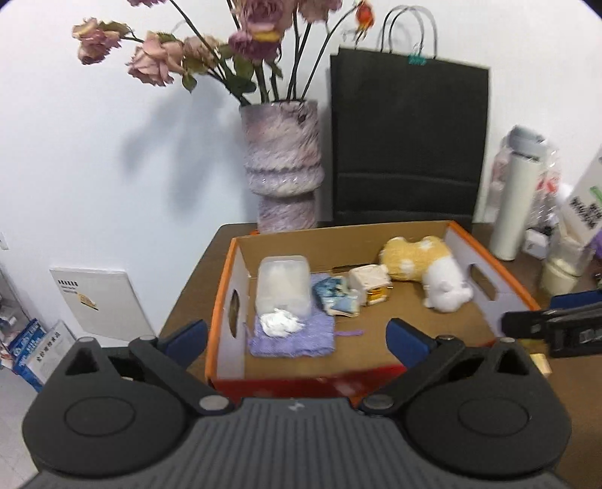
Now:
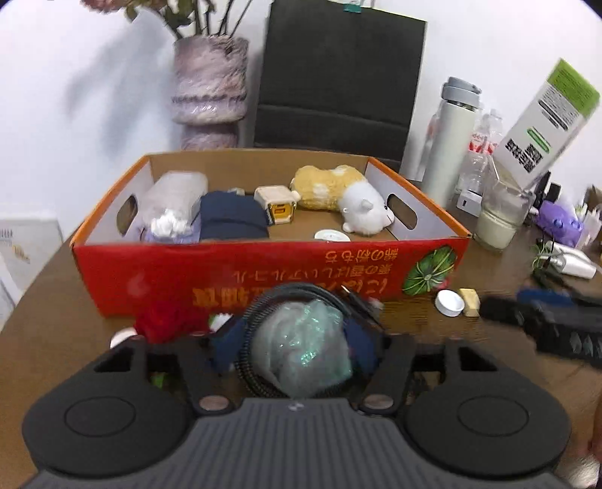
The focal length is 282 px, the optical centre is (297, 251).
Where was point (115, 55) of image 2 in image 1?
[171, 114]
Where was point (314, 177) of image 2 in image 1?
[402, 253]
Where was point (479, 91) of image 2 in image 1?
[543, 139]
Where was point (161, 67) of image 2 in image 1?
[224, 127]
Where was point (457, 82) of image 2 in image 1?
[523, 132]
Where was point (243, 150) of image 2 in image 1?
[334, 227]
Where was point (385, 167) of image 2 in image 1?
[464, 233]
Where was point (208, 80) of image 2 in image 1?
[285, 151]
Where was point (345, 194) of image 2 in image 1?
[429, 270]
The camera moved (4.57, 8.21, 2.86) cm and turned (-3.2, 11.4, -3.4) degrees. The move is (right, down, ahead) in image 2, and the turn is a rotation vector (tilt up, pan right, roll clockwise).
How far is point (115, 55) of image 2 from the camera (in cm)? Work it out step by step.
Match in image 1: (171, 114)
Lens distortion: too large to triangulate
Depth by eye ~ 37.8 cm
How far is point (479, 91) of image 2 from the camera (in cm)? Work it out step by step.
Match in image 1: (543, 139)
Lens distortion: too large to triangulate
Depth by eye ~ 32.7 cm
